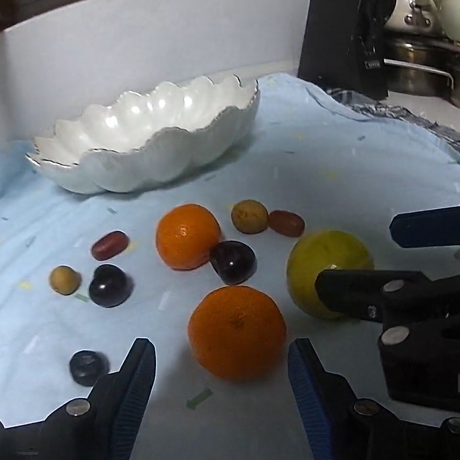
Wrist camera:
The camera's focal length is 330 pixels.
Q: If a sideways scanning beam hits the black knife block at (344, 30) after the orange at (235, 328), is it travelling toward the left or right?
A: Right.
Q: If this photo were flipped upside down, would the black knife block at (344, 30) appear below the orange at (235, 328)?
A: Yes.
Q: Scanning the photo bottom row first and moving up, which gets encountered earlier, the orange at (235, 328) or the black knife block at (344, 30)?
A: The orange.
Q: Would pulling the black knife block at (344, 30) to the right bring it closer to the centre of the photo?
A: No.
